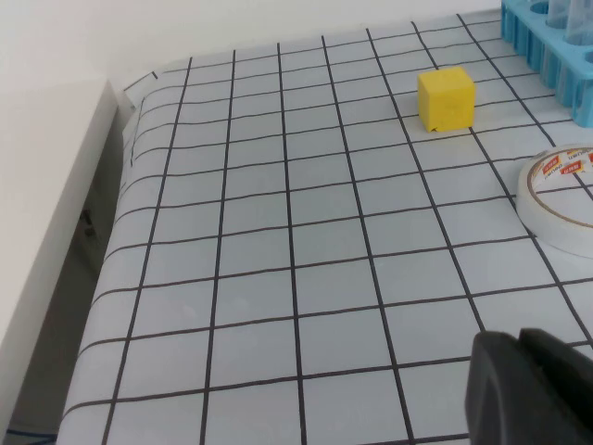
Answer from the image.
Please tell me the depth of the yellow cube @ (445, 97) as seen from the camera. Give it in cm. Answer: The range from the camera to the yellow cube @ (445, 97) is 44.0 cm.
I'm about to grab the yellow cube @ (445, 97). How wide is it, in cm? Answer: To fit around the yellow cube @ (445, 97), the fingers should spread 4.4 cm.
